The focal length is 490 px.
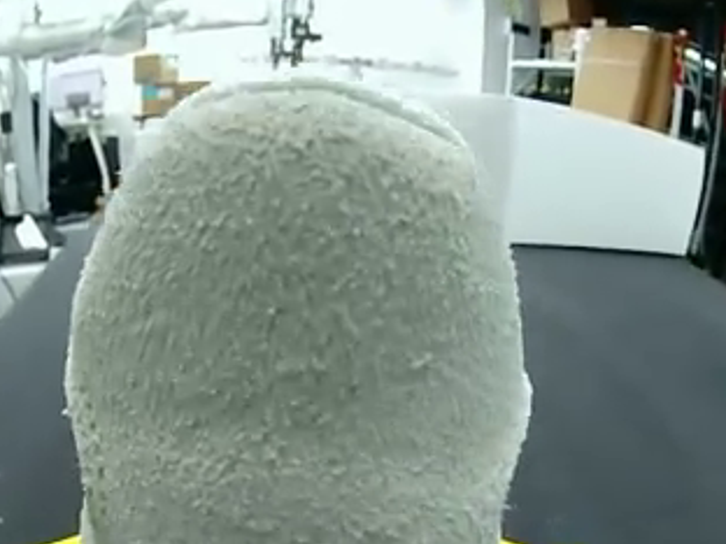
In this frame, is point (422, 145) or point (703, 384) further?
point (703, 384)

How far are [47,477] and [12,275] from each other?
1785 millimetres

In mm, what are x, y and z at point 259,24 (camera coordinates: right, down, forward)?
(-456, -1248, 2189)

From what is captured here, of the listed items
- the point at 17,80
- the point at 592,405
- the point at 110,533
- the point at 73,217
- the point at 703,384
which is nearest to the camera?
the point at 110,533

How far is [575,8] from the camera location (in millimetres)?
3919

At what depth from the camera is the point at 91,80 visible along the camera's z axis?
147.14 inches

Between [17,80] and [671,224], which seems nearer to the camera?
[671,224]

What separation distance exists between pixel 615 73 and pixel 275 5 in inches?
99.42

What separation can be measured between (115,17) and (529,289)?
1.657 metres

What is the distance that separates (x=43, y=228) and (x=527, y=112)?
1832 millimetres

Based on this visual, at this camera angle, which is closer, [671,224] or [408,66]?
[671,224]

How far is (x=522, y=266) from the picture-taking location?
407 millimetres

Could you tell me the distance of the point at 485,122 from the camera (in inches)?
18.32

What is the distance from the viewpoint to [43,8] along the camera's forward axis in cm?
142.8

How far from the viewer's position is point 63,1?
1.544 metres

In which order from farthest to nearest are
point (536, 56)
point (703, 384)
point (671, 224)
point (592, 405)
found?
point (536, 56)
point (671, 224)
point (703, 384)
point (592, 405)

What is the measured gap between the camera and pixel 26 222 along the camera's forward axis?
1.599 meters

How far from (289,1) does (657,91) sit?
2.550 metres

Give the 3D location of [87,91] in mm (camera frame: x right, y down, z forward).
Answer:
(-2373, -1761, 3764)

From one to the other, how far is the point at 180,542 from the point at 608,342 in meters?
0.296

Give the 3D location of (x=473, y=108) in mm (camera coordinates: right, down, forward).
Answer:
(116, -172, 483)

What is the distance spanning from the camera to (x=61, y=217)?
211.7cm

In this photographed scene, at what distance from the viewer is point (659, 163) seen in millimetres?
482
